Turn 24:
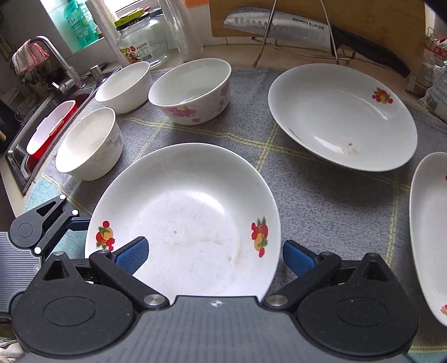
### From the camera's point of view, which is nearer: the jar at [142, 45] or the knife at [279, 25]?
Closer: the knife

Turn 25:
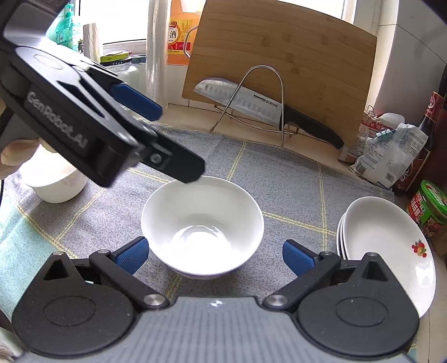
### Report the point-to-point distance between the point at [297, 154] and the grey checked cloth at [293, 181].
Just about 72mm.

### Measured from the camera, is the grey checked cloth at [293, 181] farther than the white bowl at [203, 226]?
yes

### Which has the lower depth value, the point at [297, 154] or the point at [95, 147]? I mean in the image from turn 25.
the point at [95, 147]

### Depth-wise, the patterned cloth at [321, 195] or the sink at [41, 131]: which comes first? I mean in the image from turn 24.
The patterned cloth.

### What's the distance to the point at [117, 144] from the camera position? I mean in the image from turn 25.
63mm, roughly.

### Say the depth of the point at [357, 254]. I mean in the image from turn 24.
Roughly 140mm.

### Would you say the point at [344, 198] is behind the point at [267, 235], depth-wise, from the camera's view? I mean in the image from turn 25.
yes

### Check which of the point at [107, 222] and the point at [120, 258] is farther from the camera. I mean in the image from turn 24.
The point at [107, 222] is farther.

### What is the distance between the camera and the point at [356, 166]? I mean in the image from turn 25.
Roughly 359mm from the viewpoint.

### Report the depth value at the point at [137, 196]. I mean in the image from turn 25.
Maybe 260mm.

